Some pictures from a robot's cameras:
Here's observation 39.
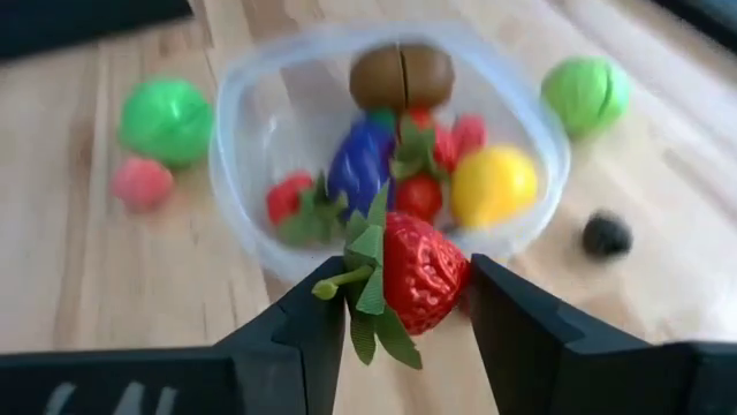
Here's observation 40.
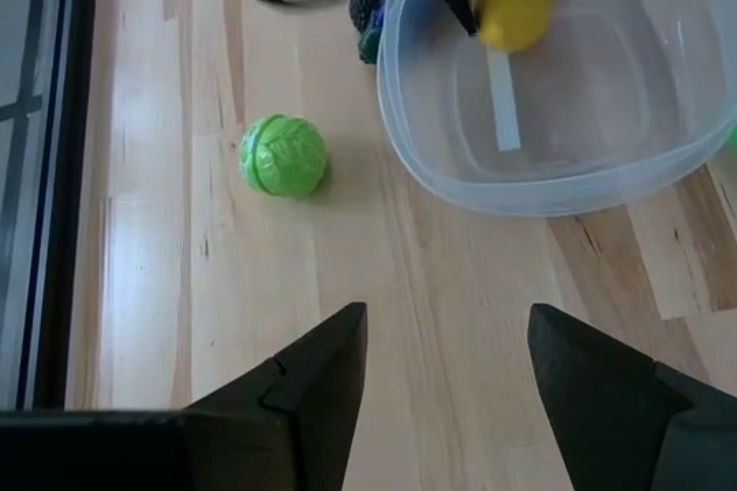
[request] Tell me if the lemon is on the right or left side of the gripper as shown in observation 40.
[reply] right
